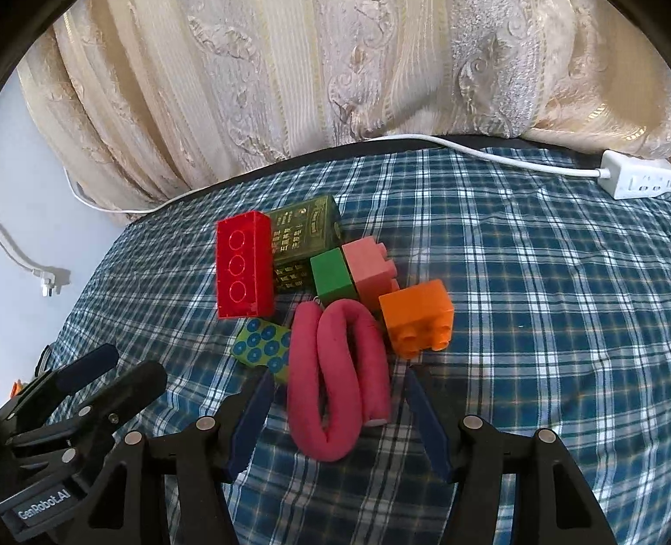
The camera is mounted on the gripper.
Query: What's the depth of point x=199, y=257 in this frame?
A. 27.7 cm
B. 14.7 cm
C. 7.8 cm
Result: A
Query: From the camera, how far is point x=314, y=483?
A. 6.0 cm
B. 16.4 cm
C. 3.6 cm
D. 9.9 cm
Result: D
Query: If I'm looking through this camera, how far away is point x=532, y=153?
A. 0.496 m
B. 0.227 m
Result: B
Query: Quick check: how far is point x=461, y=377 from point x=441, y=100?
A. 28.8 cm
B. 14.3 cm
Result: A
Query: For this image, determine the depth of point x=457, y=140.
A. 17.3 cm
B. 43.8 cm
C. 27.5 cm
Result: C
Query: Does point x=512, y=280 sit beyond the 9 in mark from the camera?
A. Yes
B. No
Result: B
